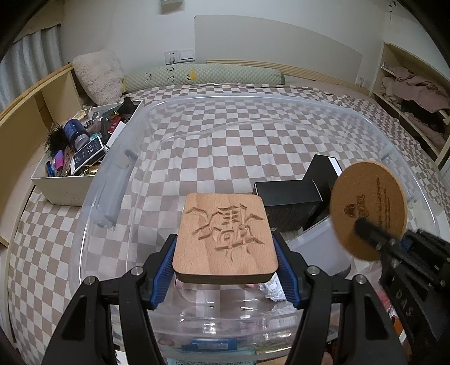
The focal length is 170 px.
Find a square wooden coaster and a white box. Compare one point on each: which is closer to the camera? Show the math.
Square wooden coaster: pixel (224, 241), depth ≈ 10.3 cm
White box: pixel (75, 191), depth ≈ 27.2 cm
Depths: 10.3 < 27.2
Closer to the camera: square wooden coaster
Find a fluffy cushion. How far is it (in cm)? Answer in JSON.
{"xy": [99, 72], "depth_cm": 48.0}
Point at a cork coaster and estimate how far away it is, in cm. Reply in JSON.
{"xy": [366, 190], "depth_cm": 11.1}
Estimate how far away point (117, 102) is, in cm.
65.3
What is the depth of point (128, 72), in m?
0.71
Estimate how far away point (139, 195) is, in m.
0.35
